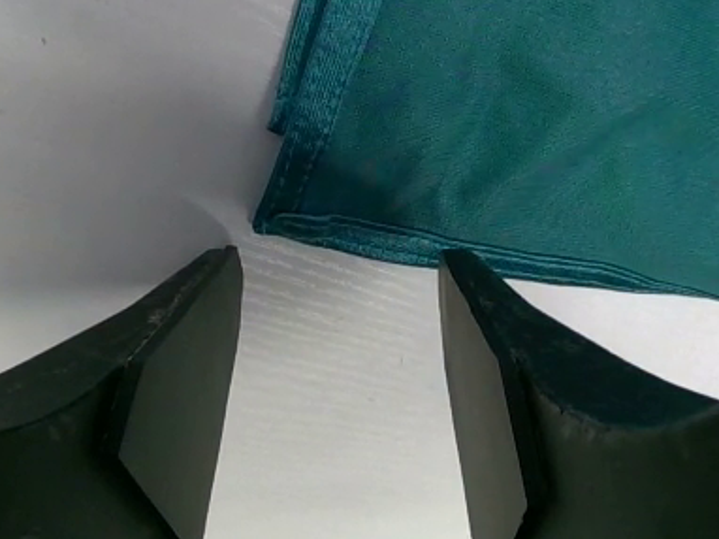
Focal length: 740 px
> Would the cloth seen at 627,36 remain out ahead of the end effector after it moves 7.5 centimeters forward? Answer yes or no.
no
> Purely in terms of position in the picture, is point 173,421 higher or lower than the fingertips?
lower
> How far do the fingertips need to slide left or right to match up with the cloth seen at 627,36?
2.3 inches to the right
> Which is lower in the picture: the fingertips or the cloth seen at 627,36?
the fingertips
